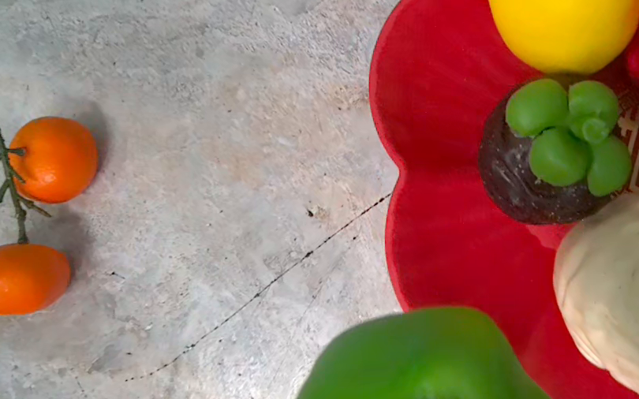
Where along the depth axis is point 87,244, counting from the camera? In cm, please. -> 32.4 cm
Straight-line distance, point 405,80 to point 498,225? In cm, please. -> 7.4 cm
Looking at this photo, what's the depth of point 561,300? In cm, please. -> 18.9 cm
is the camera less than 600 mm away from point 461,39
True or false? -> True
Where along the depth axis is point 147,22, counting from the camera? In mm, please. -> 324 mm
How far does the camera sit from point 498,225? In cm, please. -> 23.2 cm
